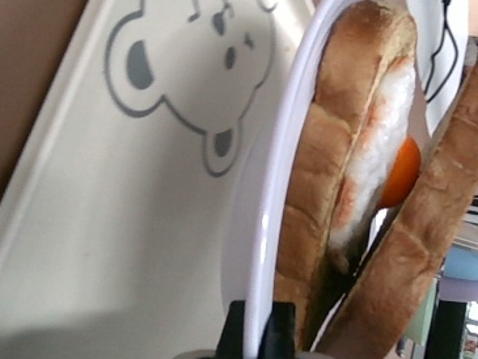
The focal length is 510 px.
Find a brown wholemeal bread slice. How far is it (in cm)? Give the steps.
Position in the image: (404, 262)
Edge pixels: (402, 205), (454, 235)
Apparent size = √((454 - 402)² + (235 - 205)²) = 60 px
Real size ≈ 2.1 cm
Distance = focal length × real size / apparent size = 510 × 2.1 / 60 = 17.9 cm
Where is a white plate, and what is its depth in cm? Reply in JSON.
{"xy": [250, 283], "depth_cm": 13.5}
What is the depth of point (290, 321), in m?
0.15
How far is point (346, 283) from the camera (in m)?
0.20
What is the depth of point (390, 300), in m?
0.17
